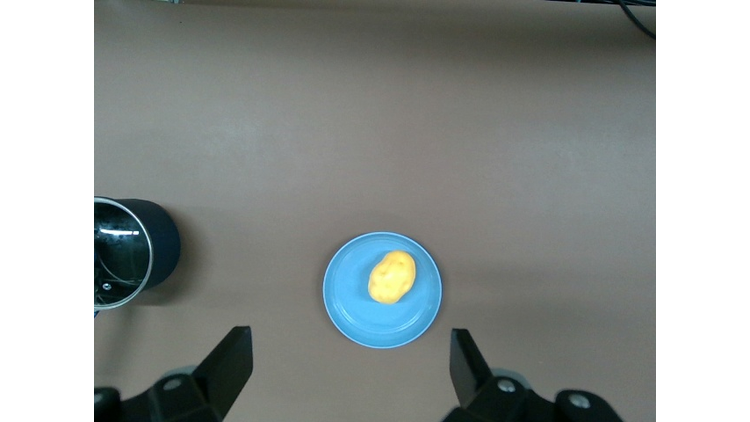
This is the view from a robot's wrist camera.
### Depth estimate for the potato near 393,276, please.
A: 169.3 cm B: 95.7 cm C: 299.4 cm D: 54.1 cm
D

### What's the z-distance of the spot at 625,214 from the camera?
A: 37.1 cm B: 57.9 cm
B

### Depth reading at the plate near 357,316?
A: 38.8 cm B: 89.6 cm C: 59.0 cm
C

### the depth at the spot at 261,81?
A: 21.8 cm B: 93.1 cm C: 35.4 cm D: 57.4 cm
D

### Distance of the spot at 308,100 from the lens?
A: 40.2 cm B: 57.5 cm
B

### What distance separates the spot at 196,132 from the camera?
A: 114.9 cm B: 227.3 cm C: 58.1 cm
C

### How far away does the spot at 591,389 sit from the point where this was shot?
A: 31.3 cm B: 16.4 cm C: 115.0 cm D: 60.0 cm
D

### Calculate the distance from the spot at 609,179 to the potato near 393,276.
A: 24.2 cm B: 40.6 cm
B

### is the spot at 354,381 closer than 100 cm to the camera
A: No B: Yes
B

